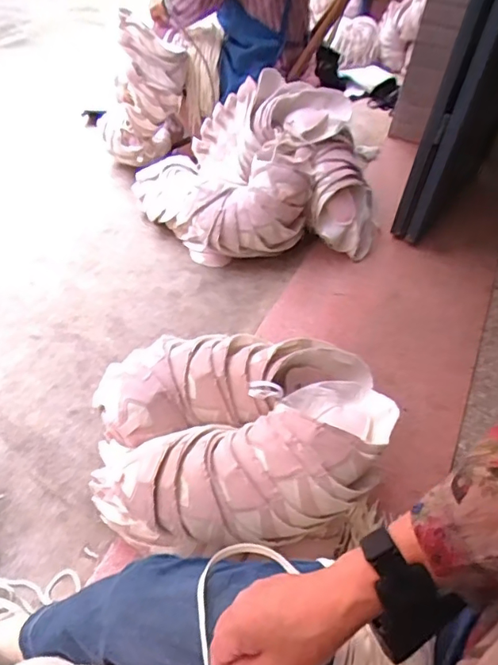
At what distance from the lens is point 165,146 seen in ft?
6.227

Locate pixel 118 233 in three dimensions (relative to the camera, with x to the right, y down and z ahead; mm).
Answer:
(-410, -310, 1601)

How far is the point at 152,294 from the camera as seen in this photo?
4.512 ft

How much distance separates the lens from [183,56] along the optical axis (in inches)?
63.53

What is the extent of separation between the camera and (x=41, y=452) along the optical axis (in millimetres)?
1004

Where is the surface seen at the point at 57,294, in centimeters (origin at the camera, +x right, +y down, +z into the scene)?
(-51.7, -10.2, 137.8)

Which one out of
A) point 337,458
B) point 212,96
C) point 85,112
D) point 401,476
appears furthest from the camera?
point 85,112

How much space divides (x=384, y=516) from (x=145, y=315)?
745 mm

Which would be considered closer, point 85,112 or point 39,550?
point 39,550

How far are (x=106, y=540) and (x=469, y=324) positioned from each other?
1013 millimetres

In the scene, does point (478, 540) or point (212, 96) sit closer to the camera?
point (478, 540)

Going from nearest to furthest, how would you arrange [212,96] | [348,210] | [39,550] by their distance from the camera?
[39,550], [348,210], [212,96]

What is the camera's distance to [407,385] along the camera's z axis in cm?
118.5

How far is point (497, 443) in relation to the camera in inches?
14.23

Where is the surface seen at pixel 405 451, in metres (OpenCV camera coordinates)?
(0.325, 0.246, 1.057)

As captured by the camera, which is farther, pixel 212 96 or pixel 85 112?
pixel 85 112

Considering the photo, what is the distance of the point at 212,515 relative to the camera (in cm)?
68.8

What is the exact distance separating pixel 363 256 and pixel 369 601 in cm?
125.7

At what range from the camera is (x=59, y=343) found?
124.1cm

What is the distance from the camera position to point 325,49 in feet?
5.959

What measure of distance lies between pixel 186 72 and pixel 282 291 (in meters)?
0.846

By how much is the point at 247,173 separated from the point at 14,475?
3.236 ft

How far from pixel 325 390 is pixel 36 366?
708 mm
